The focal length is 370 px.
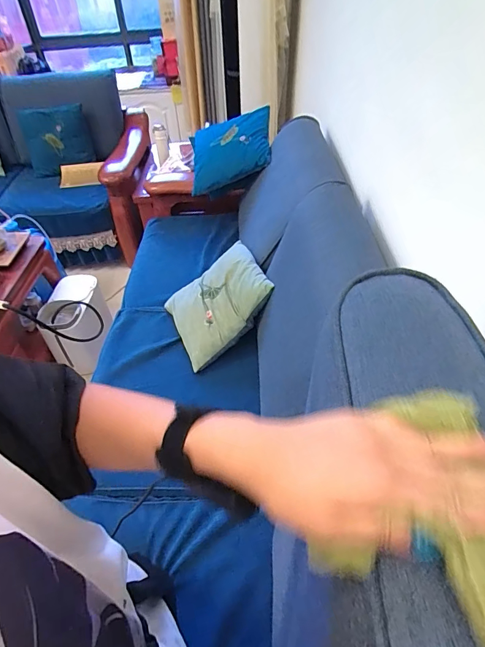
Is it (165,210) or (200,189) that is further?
(165,210)

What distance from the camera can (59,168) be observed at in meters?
2.14

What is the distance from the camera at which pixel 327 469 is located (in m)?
0.23

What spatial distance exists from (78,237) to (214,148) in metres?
0.92

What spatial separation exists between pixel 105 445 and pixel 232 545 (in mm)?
648

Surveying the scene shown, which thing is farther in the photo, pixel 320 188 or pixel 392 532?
pixel 320 188

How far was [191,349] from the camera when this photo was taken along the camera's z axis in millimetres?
1181

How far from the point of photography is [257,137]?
5.034 feet

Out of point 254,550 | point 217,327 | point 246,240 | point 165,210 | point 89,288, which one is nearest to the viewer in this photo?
point 254,550

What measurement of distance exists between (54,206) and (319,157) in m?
1.52

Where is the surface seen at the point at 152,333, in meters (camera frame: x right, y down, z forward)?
(-0.310, 0.034, 1.281)

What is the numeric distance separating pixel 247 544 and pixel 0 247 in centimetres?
137.1

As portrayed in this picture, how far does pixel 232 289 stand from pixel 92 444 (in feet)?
2.97

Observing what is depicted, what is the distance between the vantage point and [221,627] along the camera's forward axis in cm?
74.5

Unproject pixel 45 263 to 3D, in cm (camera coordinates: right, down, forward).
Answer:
(-85.2, -26.0, 159.9)

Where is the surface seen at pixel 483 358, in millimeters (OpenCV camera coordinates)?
(213, 31, 340)

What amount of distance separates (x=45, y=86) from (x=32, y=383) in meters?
2.35

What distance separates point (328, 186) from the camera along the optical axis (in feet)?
3.34

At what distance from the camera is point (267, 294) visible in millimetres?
1122

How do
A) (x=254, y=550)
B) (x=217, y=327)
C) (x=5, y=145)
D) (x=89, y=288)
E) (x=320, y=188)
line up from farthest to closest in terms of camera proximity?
1. (x=5, y=145)
2. (x=89, y=288)
3. (x=217, y=327)
4. (x=320, y=188)
5. (x=254, y=550)

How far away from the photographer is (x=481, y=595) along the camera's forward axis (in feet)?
0.57

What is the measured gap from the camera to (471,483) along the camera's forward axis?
0.742ft

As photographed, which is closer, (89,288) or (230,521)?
(230,521)
